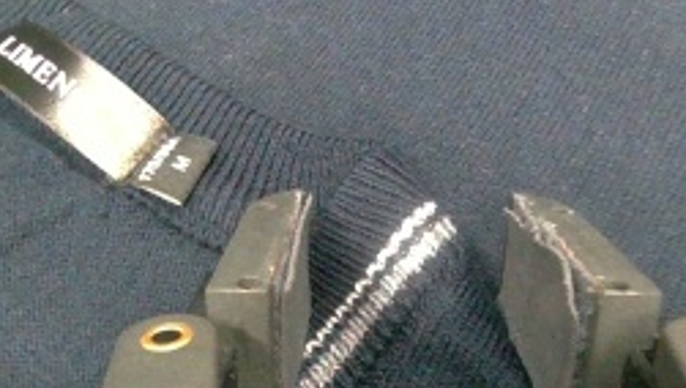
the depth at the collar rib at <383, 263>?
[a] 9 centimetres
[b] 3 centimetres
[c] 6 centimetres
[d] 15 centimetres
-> a
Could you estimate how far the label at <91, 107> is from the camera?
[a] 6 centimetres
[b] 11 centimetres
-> b
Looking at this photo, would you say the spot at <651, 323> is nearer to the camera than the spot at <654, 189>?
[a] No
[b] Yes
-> b
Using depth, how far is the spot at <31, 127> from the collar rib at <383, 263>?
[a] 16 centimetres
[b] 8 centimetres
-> b
